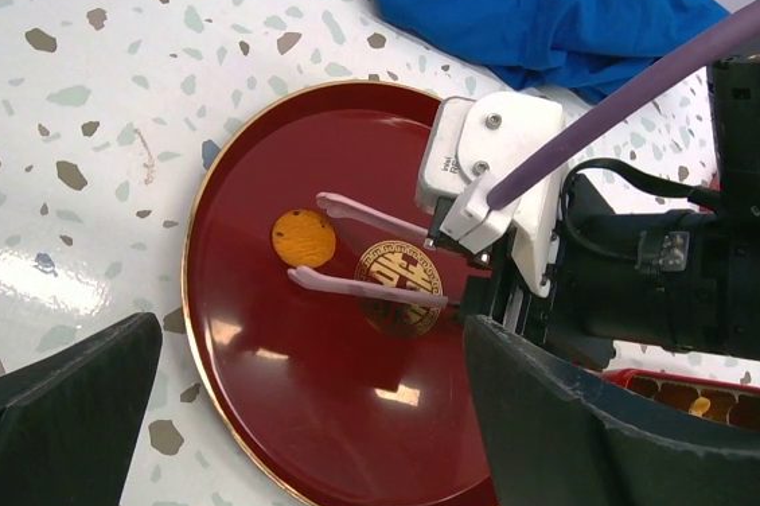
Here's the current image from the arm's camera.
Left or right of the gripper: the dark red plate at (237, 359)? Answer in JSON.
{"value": "left"}

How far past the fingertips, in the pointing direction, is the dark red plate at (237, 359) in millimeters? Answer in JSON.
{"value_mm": 76}

